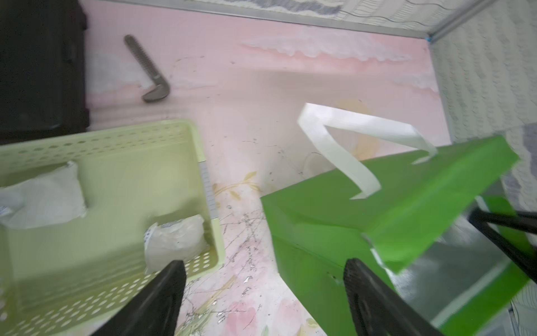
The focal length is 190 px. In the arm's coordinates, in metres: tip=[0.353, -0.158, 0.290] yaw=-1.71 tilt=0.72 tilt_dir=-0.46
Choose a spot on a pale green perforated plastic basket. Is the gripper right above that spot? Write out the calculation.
Pale green perforated plastic basket: pixel (101, 142)
Going straight down, the gripper lands at: (226, 224)
Offset right in the picture ≈ -0.193 m
Offset up in the picture ≈ 0.120 m
Picture right, in the arm's axes = (cos(yaw), sin(yaw)) = (cos(-1.71), sin(-1.71)) = (-0.139, -0.990)
Picture up, in the arm's axes = (-sin(yaw), cos(yaw)) = (0.990, -0.139)
Move = offset right × picture right + offset up × picture up = -0.193 × (-0.139, -0.990) + 0.120 × (0.990, -0.139) = (0.146, 0.174) m
Target = tip + move = (0.353, -0.158) + (0.146, 0.174) = (0.499, 0.016) m
Length of the move = √(0.146² + 0.174²) = 0.227 m
Lined up (within 0.02 m)? 0.227 ≥ 0.02, so no
